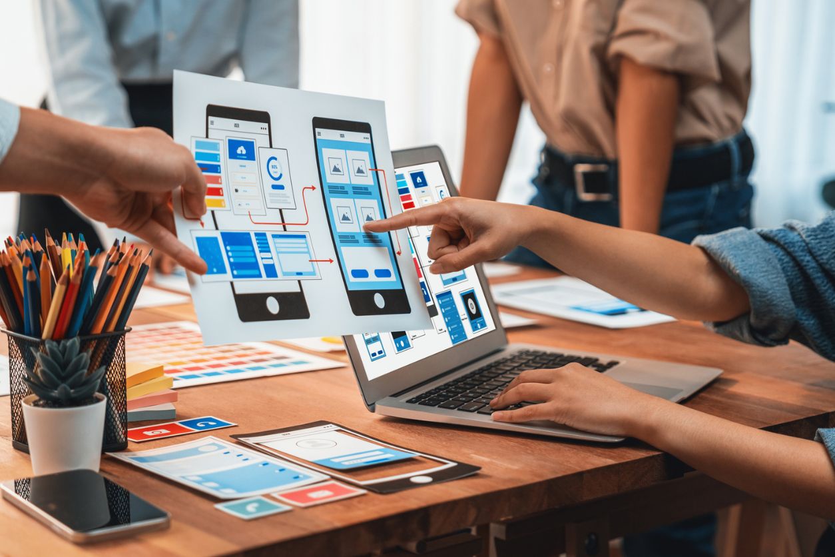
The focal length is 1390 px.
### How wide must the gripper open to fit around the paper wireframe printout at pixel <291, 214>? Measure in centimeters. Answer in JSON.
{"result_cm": 26}

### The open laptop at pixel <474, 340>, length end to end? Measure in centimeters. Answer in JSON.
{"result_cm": 35}

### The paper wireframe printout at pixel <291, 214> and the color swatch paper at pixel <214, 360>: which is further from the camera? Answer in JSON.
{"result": "color swatch paper"}

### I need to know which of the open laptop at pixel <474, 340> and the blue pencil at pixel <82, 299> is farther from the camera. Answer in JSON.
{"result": "open laptop"}

